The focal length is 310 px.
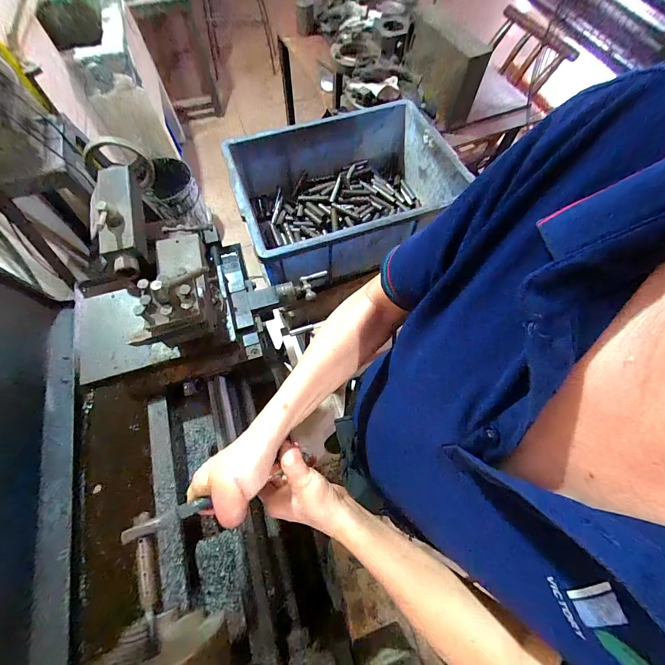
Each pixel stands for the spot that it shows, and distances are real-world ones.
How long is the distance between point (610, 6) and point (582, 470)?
6.877 ft

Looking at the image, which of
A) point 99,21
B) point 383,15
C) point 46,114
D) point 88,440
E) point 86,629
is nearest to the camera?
point 86,629

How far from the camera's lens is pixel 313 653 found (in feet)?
1.288

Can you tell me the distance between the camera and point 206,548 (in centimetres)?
43.9

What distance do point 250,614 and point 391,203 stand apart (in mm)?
867

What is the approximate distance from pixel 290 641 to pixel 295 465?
264mm

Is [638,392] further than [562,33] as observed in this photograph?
No

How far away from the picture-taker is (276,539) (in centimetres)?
46.1

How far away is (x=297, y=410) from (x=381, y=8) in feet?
5.340

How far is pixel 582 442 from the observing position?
0.536 feet

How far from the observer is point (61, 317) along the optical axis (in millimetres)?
728

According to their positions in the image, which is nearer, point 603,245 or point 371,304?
point 603,245

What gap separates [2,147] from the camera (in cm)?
76.8

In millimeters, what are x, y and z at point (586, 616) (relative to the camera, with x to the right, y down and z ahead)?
(142, 159, 174)

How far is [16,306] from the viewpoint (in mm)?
632

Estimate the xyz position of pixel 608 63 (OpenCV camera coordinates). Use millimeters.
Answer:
(1310, -1273, 1476)

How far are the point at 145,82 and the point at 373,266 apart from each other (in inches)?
71.52

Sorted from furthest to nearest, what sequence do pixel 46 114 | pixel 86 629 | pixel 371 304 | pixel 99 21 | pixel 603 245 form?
pixel 99 21
pixel 46 114
pixel 86 629
pixel 371 304
pixel 603 245

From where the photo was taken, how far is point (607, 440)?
15.4 centimetres

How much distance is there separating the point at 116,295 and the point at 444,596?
1.980ft

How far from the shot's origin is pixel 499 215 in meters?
0.200

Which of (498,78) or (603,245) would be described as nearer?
(603,245)

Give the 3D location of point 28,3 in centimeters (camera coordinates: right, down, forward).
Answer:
(-97.2, -105.1, 99.5)
